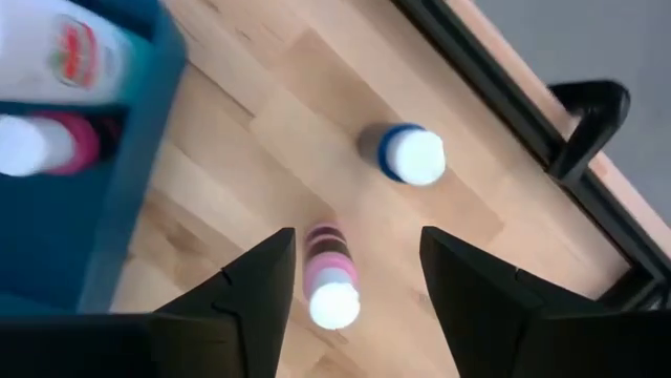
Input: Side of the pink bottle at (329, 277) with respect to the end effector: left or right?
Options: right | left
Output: left
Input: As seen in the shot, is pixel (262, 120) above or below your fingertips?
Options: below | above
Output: above
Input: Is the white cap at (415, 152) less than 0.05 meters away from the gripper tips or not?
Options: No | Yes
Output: No
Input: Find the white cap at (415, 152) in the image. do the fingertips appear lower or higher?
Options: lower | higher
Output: lower
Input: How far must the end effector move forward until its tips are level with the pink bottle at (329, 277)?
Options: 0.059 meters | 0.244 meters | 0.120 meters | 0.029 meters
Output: 0.059 meters
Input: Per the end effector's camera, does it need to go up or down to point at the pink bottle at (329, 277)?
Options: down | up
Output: down
